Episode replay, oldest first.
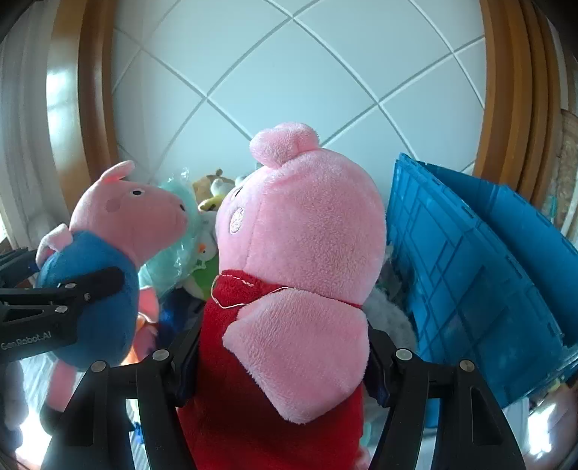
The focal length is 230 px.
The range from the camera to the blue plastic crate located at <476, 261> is 197 millimetres.
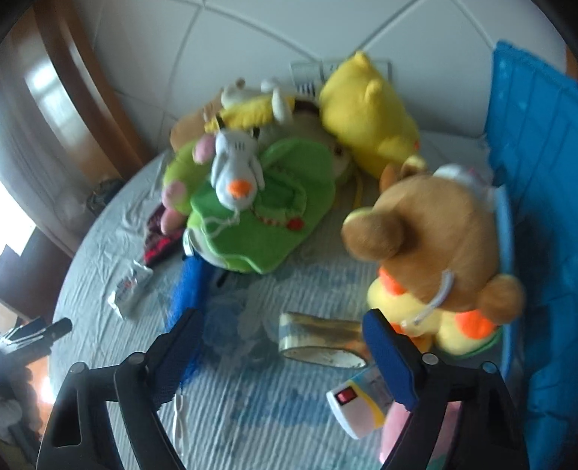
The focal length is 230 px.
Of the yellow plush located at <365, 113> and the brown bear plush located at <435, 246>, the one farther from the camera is the yellow plush.
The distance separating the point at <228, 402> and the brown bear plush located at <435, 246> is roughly 284 millimetres.
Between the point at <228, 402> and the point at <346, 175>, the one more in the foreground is the point at <228, 402>.
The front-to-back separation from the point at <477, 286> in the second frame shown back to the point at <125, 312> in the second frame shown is 221 millimetres.
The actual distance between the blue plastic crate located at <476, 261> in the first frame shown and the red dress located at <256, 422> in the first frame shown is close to 264 millimetres.
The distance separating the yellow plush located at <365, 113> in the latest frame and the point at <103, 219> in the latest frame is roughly 761 millimetres.
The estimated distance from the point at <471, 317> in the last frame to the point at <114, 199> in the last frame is 912 millimetres.
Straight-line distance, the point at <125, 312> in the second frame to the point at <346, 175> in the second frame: 466 millimetres.
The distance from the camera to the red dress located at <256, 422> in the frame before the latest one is 65 millimetres.
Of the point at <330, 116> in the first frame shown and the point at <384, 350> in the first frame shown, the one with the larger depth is the point at <330, 116> in the first frame shown.
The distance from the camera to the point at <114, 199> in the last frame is 616 millimetres.
